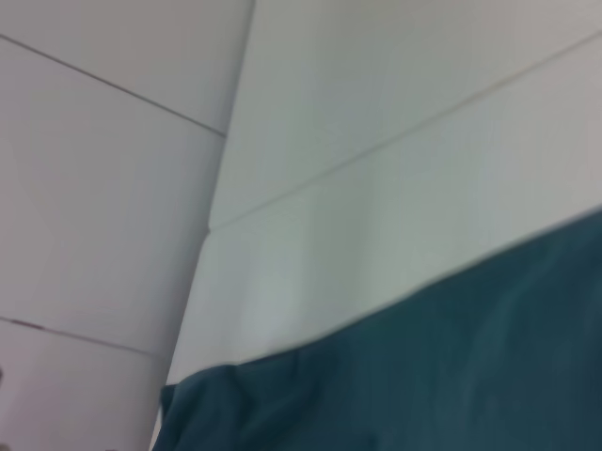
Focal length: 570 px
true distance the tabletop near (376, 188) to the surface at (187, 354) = 43.6 centimetres.
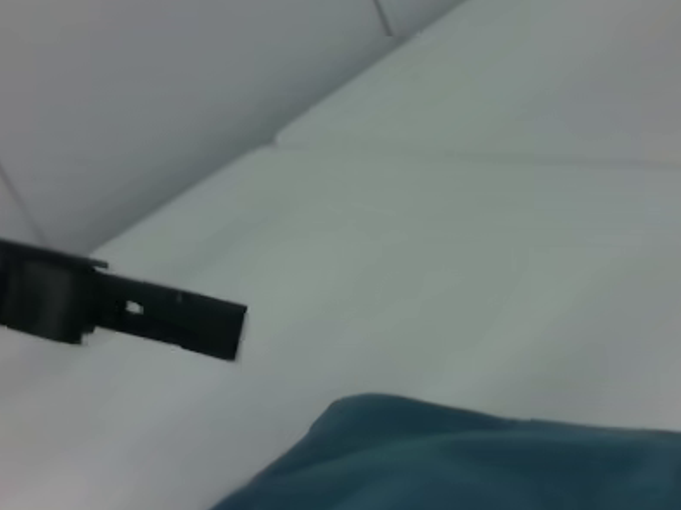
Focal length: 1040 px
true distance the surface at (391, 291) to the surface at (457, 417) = 16.4 centimetres.
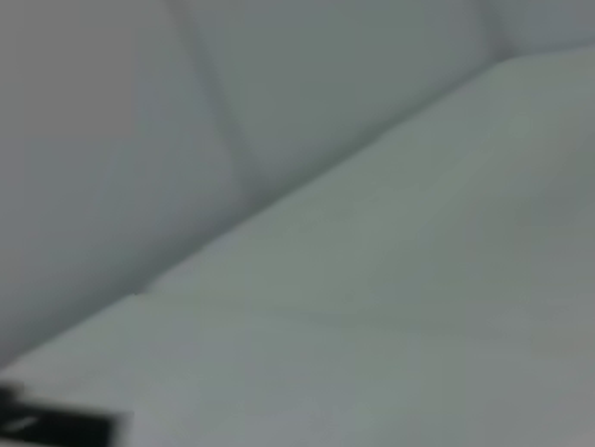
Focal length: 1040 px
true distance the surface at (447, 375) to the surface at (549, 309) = 8.1 centimetres.
